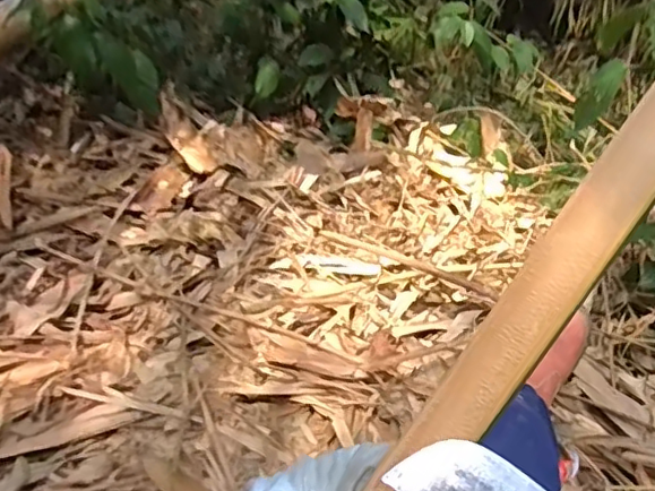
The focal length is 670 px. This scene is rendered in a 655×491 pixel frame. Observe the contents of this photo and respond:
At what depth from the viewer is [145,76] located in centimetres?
193.8

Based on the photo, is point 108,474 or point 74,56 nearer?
point 108,474

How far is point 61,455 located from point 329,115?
58.89 inches

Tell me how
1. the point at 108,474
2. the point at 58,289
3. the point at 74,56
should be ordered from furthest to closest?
the point at 74,56 > the point at 58,289 > the point at 108,474

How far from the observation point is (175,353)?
115.2 cm

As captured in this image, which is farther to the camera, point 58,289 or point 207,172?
point 207,172

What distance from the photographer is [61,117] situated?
1998mm

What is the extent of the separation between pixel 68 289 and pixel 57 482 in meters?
0.463

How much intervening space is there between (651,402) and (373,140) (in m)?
1.367

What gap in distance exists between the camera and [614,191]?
25.6 centimetres

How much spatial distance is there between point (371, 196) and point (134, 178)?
0.640 m

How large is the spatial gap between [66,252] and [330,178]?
0.729 metres

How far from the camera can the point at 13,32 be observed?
5.169ft

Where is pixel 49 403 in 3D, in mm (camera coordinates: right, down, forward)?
(-386, 241, 1070)

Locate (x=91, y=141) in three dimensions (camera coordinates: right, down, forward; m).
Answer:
(-0.500, -0.210, 1.763)

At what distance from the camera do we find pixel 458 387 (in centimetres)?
27.8

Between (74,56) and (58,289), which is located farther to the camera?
(74,56)

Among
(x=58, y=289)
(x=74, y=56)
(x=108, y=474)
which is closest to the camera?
(x=108, y=474)

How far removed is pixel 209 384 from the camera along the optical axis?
103.6 cm

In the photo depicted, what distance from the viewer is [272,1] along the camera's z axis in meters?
2.211

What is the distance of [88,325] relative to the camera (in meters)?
1.212

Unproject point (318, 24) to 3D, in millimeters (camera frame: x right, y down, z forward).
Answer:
(10, -644, 2234)

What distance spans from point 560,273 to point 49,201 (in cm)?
152.4
